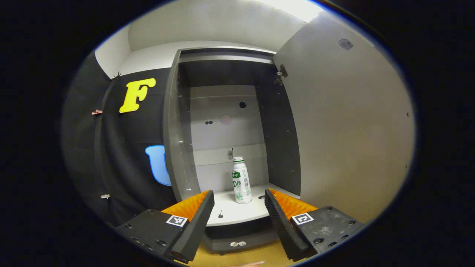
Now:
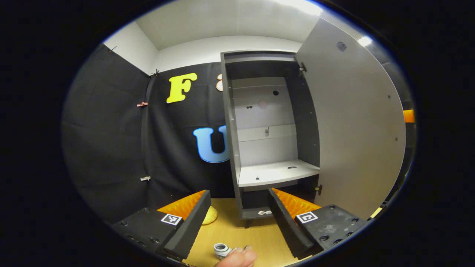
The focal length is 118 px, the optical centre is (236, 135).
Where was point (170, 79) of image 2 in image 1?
[127, 84]
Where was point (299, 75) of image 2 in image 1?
[275, 82]
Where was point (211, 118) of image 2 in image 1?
[165, 134]
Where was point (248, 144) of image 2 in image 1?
[207, 168]
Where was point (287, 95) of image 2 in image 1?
[257, 108]
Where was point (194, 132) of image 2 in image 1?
[146, 149]
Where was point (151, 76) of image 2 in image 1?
[112, 79]
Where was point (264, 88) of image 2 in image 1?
[228, 99]
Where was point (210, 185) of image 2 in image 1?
hidden
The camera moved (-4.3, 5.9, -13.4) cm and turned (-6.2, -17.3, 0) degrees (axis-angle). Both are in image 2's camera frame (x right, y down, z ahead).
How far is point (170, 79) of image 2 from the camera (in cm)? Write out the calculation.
Match in image 1: (127, 84)
Lens distortion: too large to triangulate
Estimated depth ≈ 91.6 cm
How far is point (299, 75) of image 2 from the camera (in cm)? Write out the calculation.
Match in image 1: (275, 82)
Lens distortion: too large to triangulate
Estimated depth ≈ 45.5 cm
